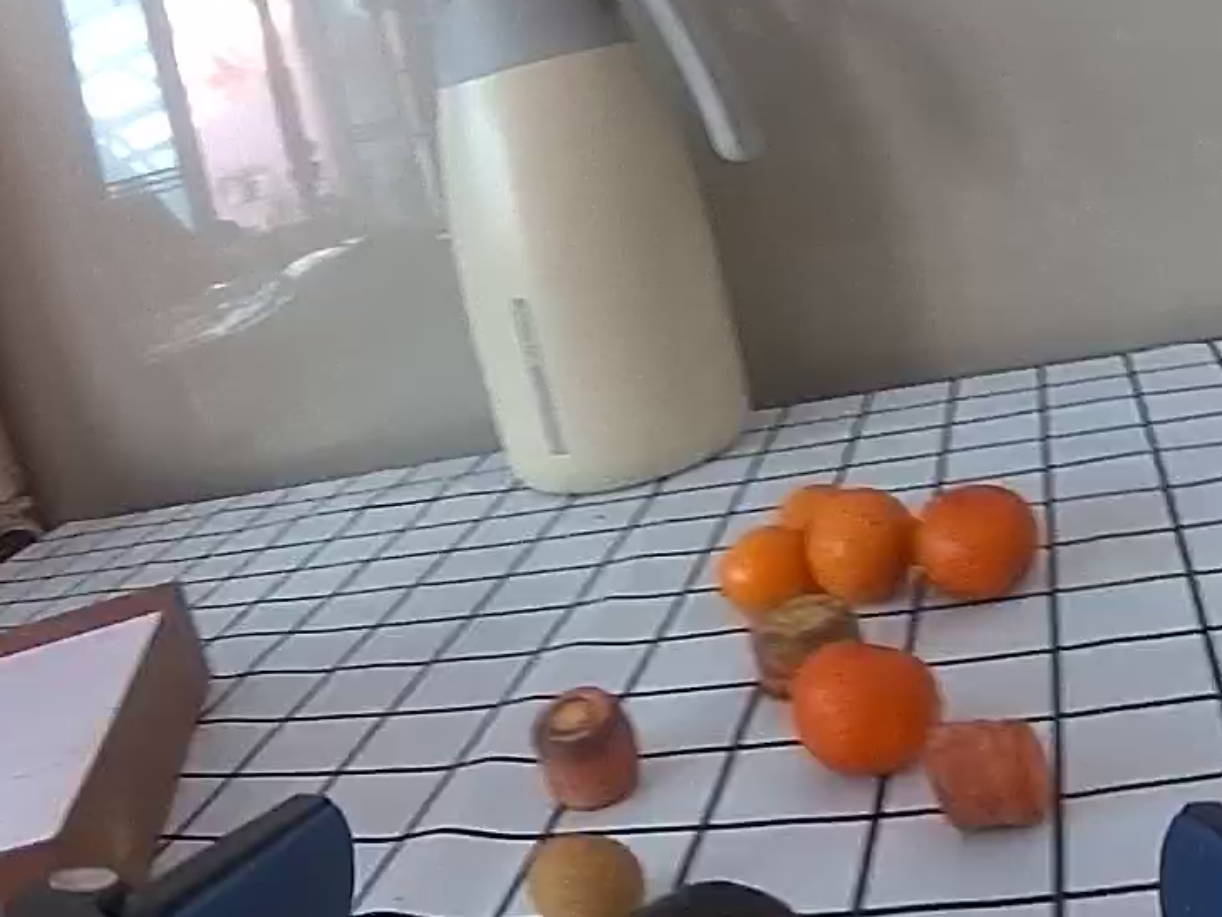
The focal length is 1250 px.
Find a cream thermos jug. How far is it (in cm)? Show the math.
Position in the image: (590, 280)
Edges: (451, 234), (699, 199)
Apparent size = √((699 - 451)² + (234 - 199)²) = 250 px
Physical size ≈ 12.4 cm
Distance from the camera = focal length × physical size / apparent size = 1250 × 12.4 / 250 = 62.0 cm
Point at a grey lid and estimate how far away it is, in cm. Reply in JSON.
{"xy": [525, 7], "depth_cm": 55.6}
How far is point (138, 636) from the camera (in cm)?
47.3
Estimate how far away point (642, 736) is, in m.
0.38
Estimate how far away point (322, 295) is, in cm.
77.2
